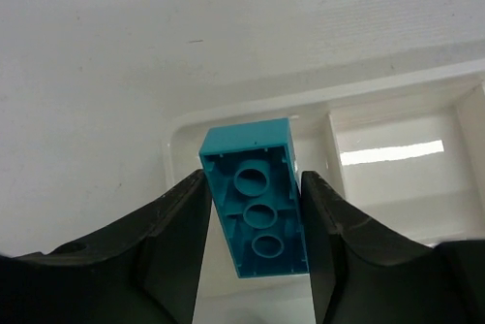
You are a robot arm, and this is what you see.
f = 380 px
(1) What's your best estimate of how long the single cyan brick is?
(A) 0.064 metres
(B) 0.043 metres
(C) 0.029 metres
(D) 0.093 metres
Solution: A
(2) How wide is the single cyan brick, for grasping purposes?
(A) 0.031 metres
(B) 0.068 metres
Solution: A
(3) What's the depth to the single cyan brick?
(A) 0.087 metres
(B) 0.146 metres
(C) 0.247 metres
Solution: B
